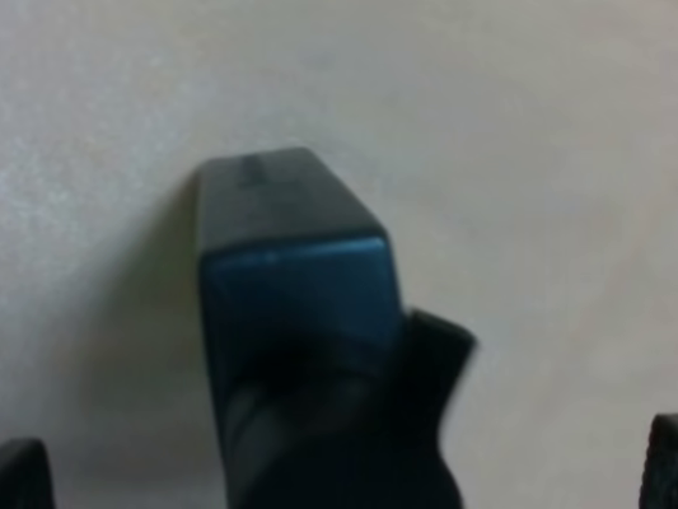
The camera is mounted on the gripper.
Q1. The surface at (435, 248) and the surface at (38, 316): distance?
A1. 4.6 inches

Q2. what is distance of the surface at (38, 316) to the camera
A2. 8.8 inches

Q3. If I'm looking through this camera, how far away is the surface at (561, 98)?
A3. 9.2 inches

